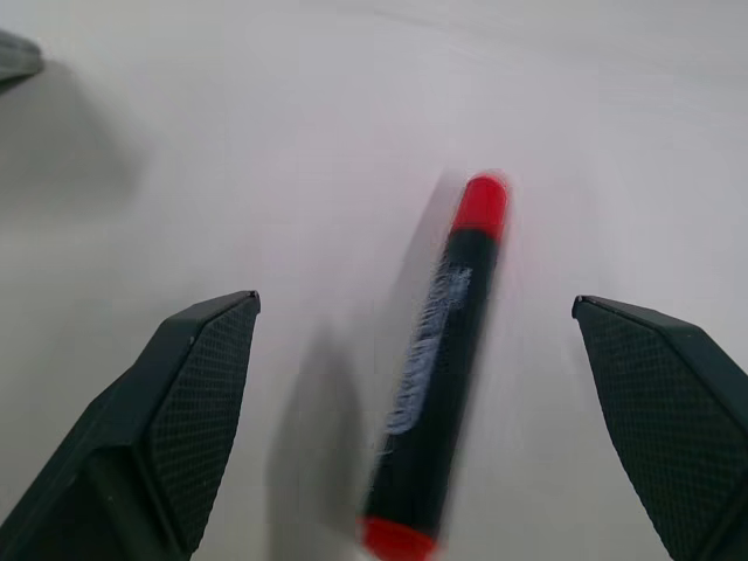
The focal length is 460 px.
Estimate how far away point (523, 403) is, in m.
0.117
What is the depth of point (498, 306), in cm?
13.4
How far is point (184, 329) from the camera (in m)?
0.073
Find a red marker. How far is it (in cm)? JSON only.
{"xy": [435, 352], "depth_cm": 11.3}
